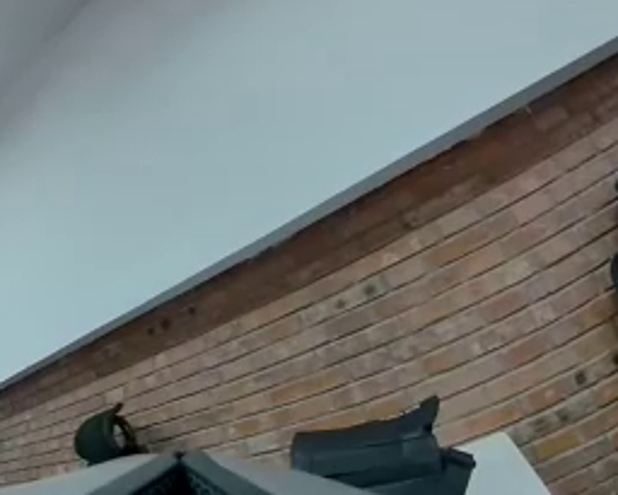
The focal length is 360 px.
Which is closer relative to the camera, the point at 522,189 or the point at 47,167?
the point at 522,189

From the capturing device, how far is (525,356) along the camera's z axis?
0.85m

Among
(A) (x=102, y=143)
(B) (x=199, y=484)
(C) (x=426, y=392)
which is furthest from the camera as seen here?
(A) (x=102, y=143)

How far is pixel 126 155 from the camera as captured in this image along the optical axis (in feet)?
3.73

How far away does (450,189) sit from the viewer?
97.5 cm

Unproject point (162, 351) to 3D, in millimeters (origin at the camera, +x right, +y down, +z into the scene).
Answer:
(-478, 353, 1119)

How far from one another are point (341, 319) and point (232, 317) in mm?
327

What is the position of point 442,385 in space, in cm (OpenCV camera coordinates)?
(34.0, 32.6, 88.3)

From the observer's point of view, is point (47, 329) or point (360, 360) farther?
point (47, 329)

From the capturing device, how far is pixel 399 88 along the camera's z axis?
91.3 cm

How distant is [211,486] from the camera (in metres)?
0.08

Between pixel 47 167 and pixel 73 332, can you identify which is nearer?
pixel 73 332

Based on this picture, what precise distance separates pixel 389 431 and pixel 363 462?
68mm

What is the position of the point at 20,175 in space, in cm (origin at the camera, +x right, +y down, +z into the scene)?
(-132.8, -38.1, 134.8)

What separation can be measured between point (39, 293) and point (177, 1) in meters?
1.30

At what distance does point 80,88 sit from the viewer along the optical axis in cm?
130.1

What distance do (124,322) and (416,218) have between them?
0.96 m

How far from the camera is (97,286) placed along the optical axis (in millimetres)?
1075

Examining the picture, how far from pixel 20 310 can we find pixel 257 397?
1.09 metres

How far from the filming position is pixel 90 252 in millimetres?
1110

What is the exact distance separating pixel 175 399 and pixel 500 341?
37.57 inches

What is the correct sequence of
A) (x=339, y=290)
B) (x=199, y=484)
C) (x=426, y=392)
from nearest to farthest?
(x=199, y=484) → (x=426, y=392) → (x=339, y=290)

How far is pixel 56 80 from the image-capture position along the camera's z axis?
4.549 feet
